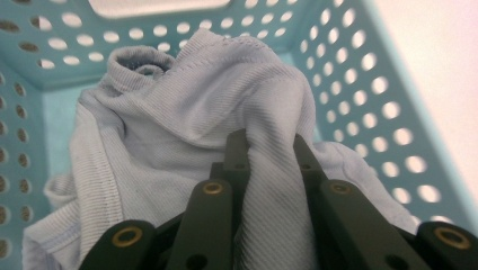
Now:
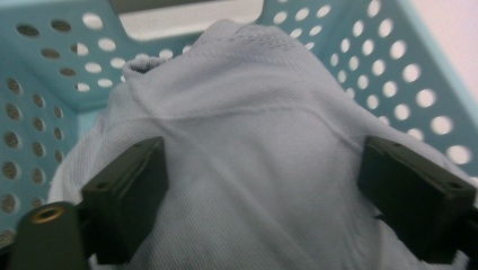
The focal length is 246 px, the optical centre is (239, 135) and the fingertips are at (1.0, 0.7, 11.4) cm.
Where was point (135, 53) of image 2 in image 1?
[103, 30]
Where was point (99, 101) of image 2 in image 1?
[66, 80]
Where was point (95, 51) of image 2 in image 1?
[59, 26]
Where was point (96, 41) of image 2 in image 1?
[60, 15]
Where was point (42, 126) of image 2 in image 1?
[1, 103]
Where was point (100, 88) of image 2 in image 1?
[67, 65]
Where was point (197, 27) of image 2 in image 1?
[170, 6]
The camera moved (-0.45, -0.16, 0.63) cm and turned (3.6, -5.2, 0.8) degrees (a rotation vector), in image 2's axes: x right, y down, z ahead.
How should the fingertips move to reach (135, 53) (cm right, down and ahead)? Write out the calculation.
Match in image 1: (103, 30)
Lens distortion: small
Without the rotation = (103, 30) rotated by (-3.6, 5.2, -0.8) degrees = (132, 54)
Disparity in x = 132 − 135 = -3 px, too small to triangulate
Depth ≈ 14.7 cm
Right of the camera = (x − centre x) × depth ÷ focal length = (135 − 239) × 14.7 ÷ 246 = -6.2 cm
Down from the camera = (y − centre y) × depth ÷ focal length = (53 − 135) × 14.7 ÷ 246 = -4.9 cm
Offset = (right, down, depth) − fingertips = (-6.2, -4.9, 14.7) − (1.0, 0.7, 11.4) = (-7.2, -5.6, 3.3) cm
Between the fingers? no
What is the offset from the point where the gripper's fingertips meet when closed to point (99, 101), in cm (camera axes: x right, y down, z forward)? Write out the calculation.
Match in image 1: (66, 80)
Lens distortion: small
Without the rotation = (66, 80) rotated by (-3.6, 5.2, -0.8) degrees = (99, 101)
Disparity in x = 99 − 99 = 0 px, too small to triangulate
Depth ≈ 17.5 cm
Right of the camera = (x − centre x) × depth ÷ focal length = (99 − 239) × 17.5 ÷ 246 = -10.0 cm
Down from the camera = (y − centre y) × depth ÷ focal length = (101 − 135) × 17.5 ÷ 246 = -2.4 cm
Offset = (right, down, depth) − fingertips = (-10.0, -2.4, 17.5) − (1.0, 0.7, 11.4) = (-11.0, -3.1, 6.1) cm
Between the fingers? no
